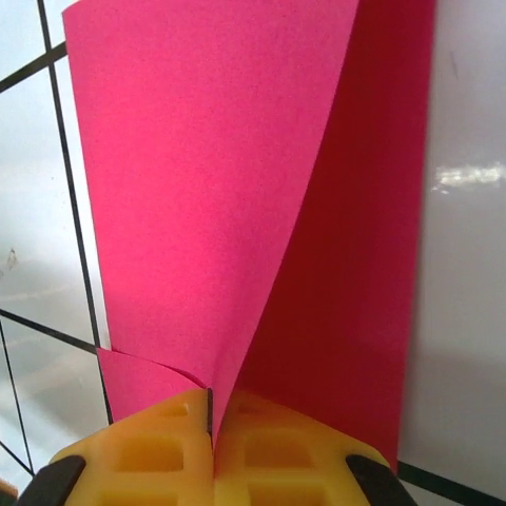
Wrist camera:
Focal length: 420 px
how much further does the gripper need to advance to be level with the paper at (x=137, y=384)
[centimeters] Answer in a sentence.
The approach-axis offset between the TCP and the paper at (x=137, y=384) is 3.4 cm.

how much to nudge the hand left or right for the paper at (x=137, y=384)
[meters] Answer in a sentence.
The sideways correction needed to align the end effector with the paper at (x=137, y=384) is 0.024 m to the left.

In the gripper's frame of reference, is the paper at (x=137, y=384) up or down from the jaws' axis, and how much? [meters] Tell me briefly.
It's 0.025 m down.

